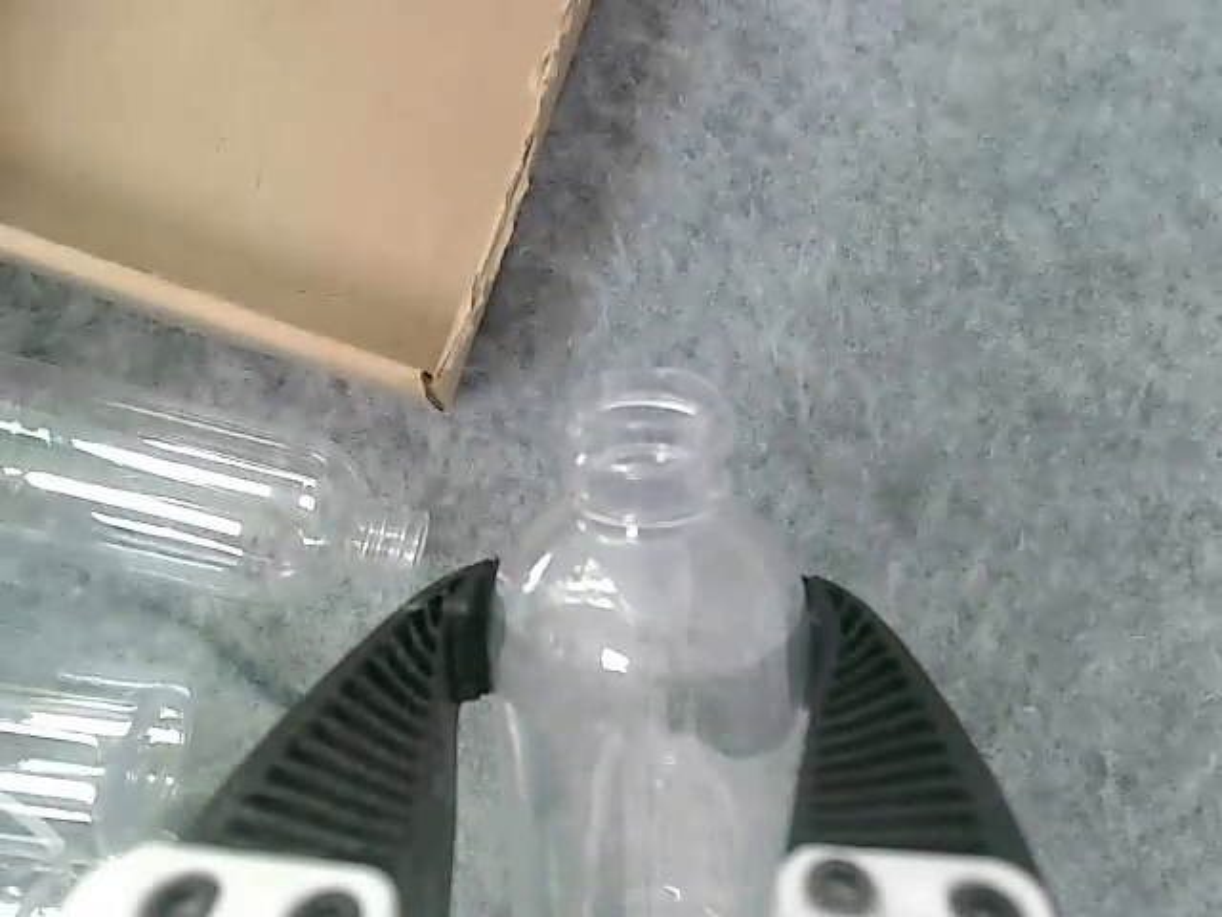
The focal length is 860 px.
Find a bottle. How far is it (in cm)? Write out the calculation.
Pixel: (117, 478)
Endpoints: (177, 579), (220, 421)
Apparent size = √((220 - 177)² + (579 - 421)²) = 164 px
True size ≈ 4.1 cm
Distance = focal length · true size / apparent size = 860 · 4.1 / 164 = 21.5 cm
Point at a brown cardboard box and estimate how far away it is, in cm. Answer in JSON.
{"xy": [291, 176], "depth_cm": 22.2}
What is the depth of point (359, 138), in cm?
22.4
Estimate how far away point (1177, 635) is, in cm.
24.3
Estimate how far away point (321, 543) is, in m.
0.221
